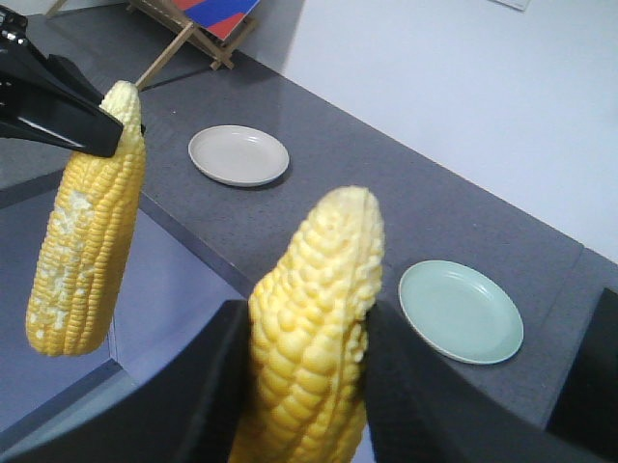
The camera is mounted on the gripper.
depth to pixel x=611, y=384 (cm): 70
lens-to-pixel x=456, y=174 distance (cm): 110
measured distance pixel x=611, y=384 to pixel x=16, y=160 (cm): 102
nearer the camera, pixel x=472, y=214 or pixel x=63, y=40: pixel x=472, y=214
